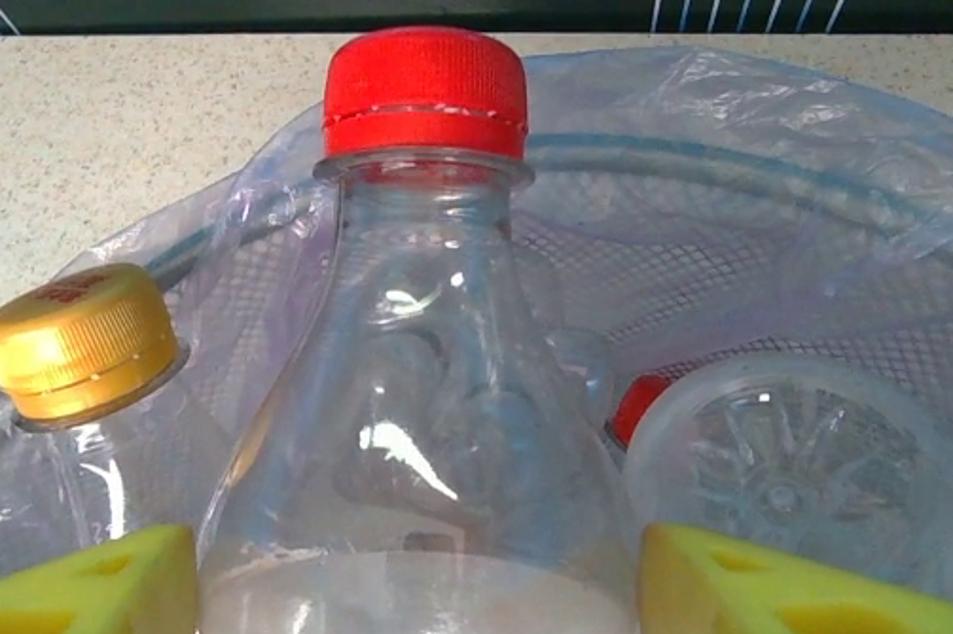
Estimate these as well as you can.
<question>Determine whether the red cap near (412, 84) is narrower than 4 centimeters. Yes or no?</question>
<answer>yes</answer>
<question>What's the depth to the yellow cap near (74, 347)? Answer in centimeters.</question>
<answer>12.2</answer>
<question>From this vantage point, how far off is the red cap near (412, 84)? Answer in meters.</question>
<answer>0.098</answer>
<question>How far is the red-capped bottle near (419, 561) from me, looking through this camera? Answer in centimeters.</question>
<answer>8.8</answer>
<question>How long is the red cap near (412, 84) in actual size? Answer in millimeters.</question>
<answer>29</answer>
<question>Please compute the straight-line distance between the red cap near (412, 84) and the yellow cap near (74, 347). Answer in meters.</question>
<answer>0.071</answer>
